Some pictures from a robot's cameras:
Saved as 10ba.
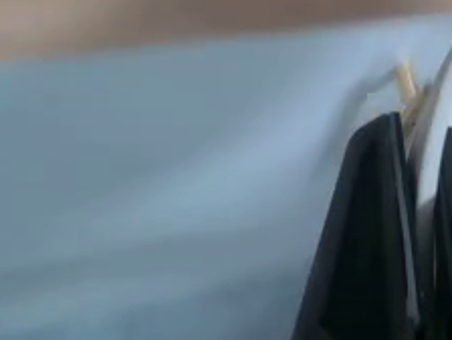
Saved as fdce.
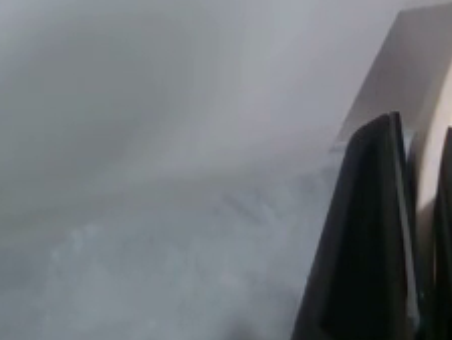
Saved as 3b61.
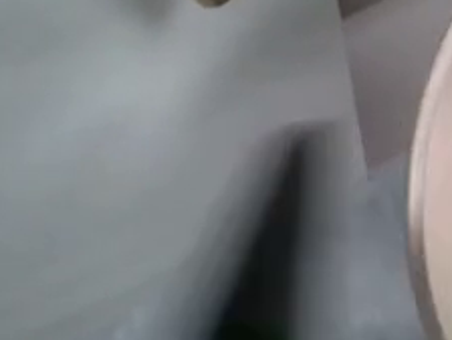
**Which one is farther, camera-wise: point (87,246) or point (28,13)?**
My answer is point (87,246).

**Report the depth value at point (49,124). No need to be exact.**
Estimated at 0.25 m.

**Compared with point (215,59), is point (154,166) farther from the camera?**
Yes

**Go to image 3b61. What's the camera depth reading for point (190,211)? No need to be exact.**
0.42 m or so.

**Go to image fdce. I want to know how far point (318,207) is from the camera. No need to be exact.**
Around 0.77 m.

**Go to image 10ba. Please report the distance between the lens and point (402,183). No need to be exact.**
Somewhere near 0.09 m.

